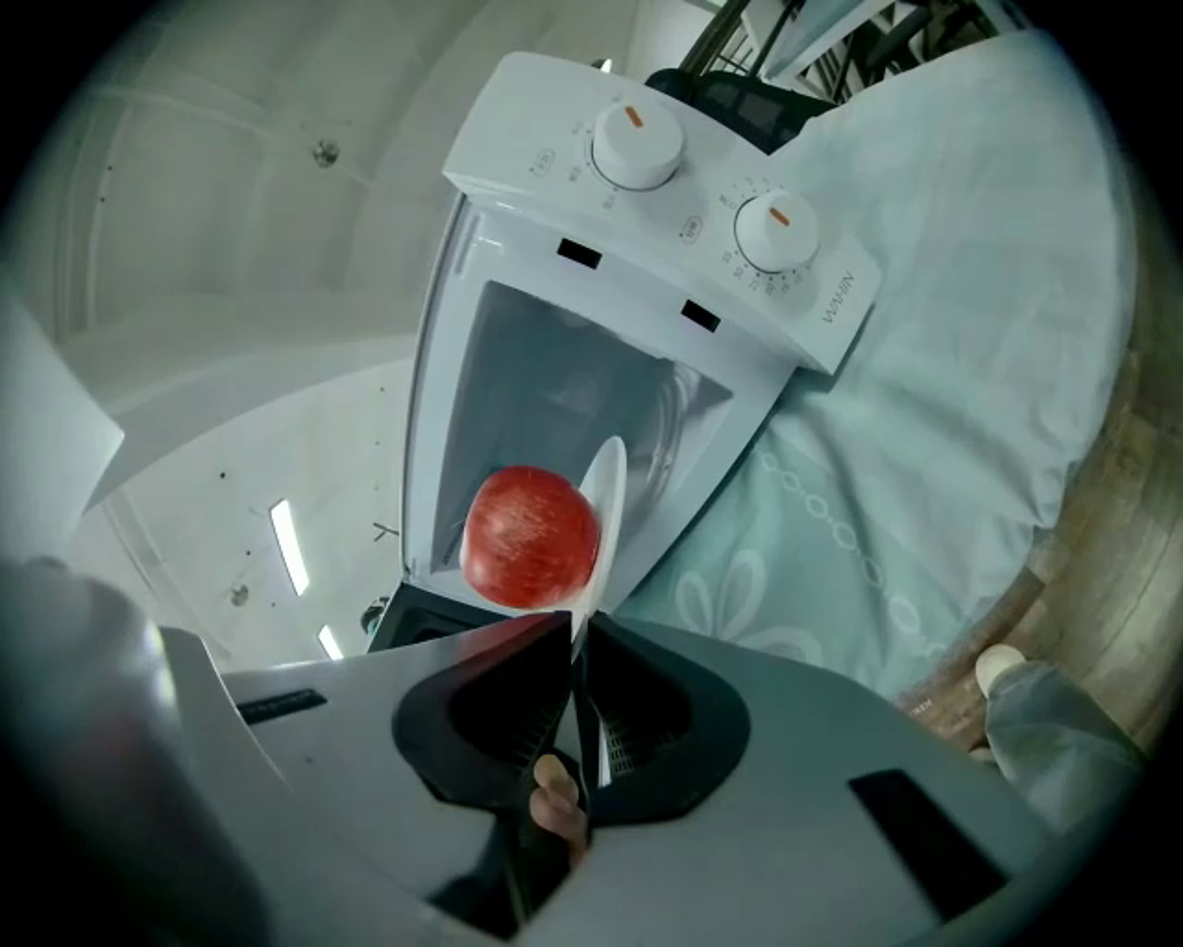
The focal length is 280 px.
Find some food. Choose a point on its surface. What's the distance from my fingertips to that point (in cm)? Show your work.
Where the fingertips would meet: at (571, 608), depth ~ 10.7 cm
Food: at (531, 531), depth ~ 13.4 cm
Forward = object depth - fingertip depth = 13.4 - 10.7 = 2.7 cm
Right of the fingertips ~ -2.1 cm
Down from the fingertips ~ -2.6 cm
Total distance = sqrt(forward**2 + right**2 + down**2) = sqrt(2.7**2 + (-2.1)**2 + (-2.6)**2) = 4.3 cm
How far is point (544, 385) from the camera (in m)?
0.426
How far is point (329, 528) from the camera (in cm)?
301.0
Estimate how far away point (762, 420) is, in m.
0.201
